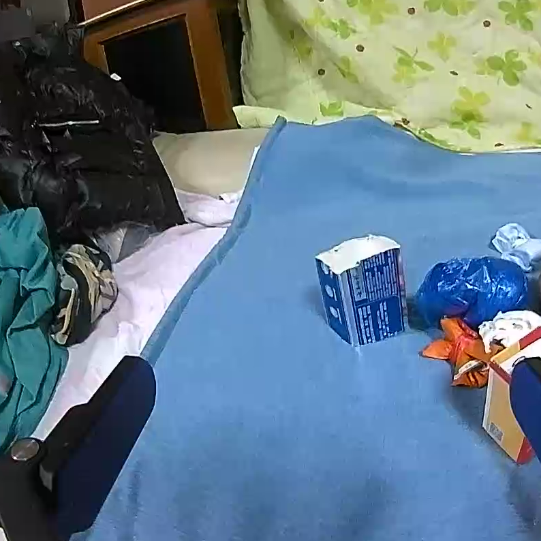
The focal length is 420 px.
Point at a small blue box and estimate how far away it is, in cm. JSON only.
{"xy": [362, 281], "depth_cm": 34.8}
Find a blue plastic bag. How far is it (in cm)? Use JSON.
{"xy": [472, 290], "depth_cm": 33.2}
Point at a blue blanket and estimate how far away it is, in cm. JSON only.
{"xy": [309, 490], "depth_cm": 25.7}
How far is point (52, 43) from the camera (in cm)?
75.3
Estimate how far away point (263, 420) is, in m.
0.316
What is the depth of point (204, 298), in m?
0.475
